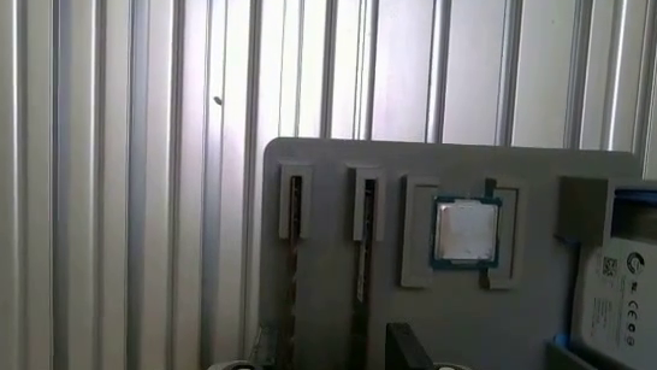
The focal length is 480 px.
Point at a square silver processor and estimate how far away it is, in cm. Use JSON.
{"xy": [465, 224], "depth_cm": 24.4}
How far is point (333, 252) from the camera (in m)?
0.252
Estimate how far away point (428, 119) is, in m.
0.257
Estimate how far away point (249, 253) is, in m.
0.259
